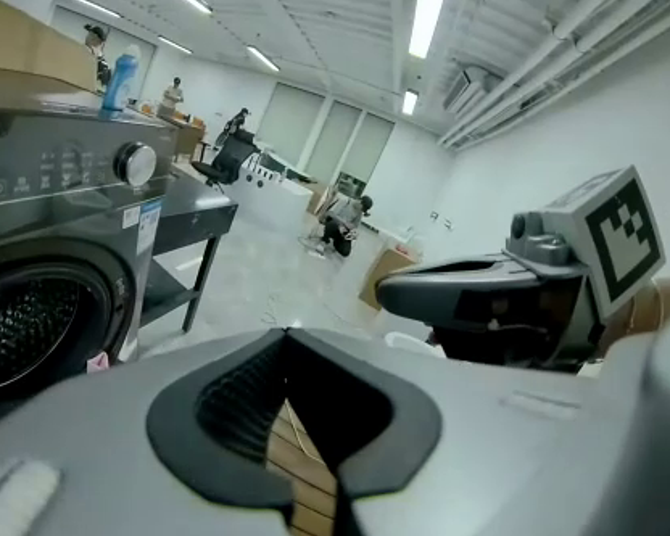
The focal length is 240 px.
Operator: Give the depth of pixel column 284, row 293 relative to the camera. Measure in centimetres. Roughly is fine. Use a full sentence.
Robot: Seen from the camera, pixel column 284, row 293 lies at a depth of 208 centimetres.
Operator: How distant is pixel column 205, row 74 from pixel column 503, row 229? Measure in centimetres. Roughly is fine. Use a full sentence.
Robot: The estimated distance from pixel column 205, row 74 to pixel column 503, row 229 is 547 centimetres.
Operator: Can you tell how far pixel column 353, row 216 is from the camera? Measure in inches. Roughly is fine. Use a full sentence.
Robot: The camera is separated from pixel column 353, row 216 by 118 inches.
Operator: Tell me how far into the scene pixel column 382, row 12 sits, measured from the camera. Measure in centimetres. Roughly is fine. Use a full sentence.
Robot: Pixel column 382, row 12 lies at roughly 164 centimetres from the camera.
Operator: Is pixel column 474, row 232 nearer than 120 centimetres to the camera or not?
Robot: No.
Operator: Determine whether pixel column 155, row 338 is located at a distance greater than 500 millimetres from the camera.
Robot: Yes.
